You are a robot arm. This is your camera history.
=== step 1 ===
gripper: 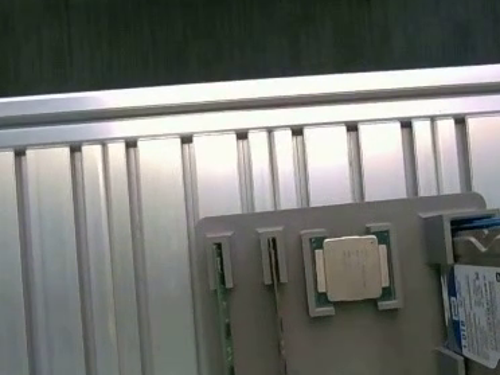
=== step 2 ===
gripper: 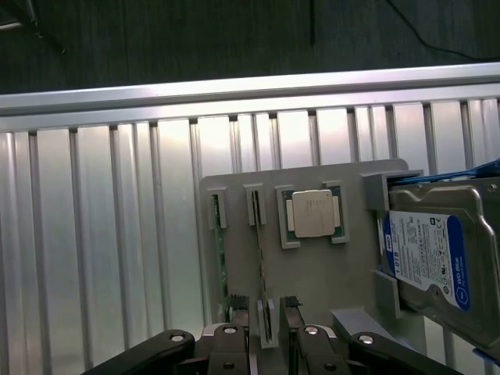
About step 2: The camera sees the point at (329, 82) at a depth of 31 cm.
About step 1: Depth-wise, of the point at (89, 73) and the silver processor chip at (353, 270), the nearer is the silver processor chip at (353, 270).
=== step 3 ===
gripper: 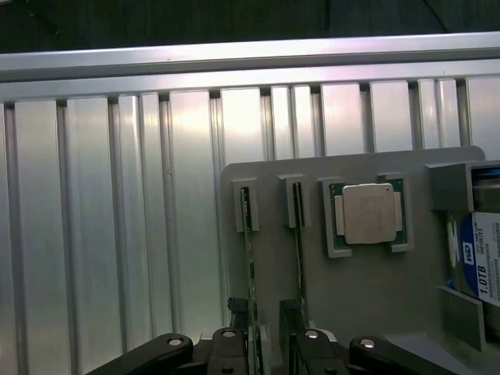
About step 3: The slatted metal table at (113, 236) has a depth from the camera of 24 cm.
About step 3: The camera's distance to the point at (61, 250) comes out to 24 cm.
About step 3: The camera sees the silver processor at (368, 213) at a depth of 23 cm.
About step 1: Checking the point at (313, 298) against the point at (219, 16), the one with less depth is the point at (313, 298).
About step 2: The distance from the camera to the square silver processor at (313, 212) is 29 cm.
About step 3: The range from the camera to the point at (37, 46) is 107 cm.
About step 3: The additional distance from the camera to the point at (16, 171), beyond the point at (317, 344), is 14 cm.
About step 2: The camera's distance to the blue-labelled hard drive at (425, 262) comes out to 22 cm.
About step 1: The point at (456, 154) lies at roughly 39 cm from the camera.
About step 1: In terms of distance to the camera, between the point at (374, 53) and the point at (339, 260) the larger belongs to the point at (374, 53).
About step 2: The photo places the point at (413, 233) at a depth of 24 cm.
